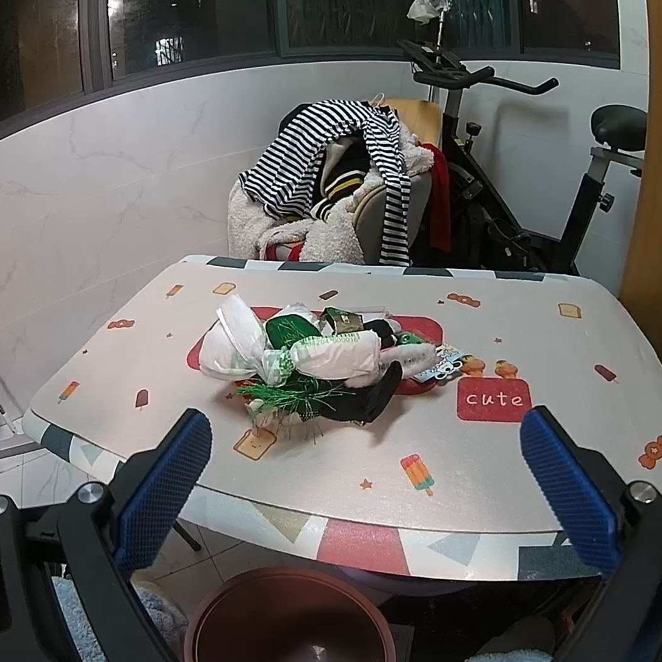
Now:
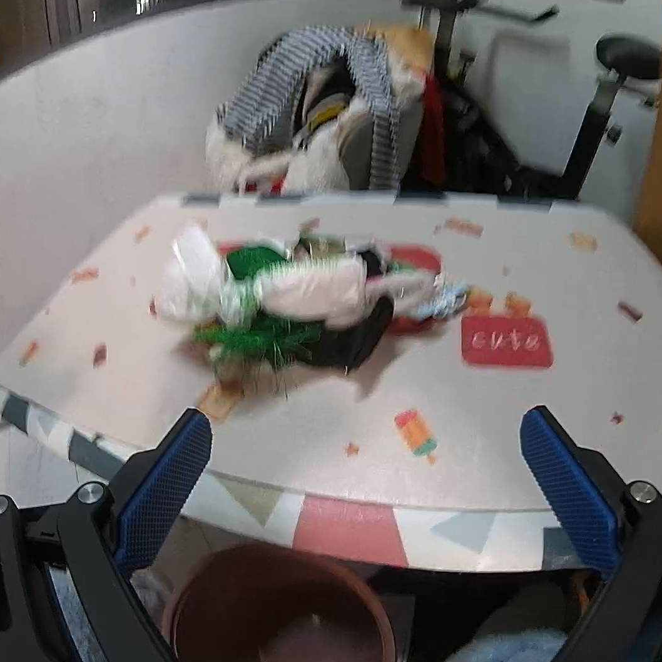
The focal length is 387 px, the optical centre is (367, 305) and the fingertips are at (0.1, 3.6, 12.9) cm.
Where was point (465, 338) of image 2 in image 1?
[460, 398]
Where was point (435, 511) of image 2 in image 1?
[432, 532]
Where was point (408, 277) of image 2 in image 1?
[414, 347]
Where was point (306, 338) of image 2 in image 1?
[330, 395]
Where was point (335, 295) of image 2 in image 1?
[355, 362]
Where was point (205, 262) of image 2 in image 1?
[247, 329]
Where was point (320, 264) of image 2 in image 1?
[344, 337]
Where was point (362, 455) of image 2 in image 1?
[374, 489]
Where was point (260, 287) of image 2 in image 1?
[295, 354]
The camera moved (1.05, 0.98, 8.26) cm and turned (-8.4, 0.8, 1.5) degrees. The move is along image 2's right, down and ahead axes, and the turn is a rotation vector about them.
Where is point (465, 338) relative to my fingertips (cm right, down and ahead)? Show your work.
Match in image 1: (460, 398)
Lens distortion: too large to triangulate
Depth by eye: about 38.0 cm
Right of the camera: about 9.8 cm
Down from the camera: about 3.4 cm
Offset = (right, down, depth) - fingertips = (9.8, 3.4, 38.0) - (0.1, 3.6, 12.9) = (9.7, -0.2, 25.1) cm
Between the fingers? no
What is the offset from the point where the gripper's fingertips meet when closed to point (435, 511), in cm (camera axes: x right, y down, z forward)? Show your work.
Match in image 1: (432, 532)
Lens distortion: too large to triangulate
Depth by eye: about 24.8 cm
Right of the camera: about 4.9 cm
Down from the camera: about 14.9 cm
Offset = (right, down, depth) - fingertips = (4.9, 14.9, 24.8) - (0.1, 3.6, 12.9) = (4.8, 11.3, 11.9) cm
Between the fingers? no
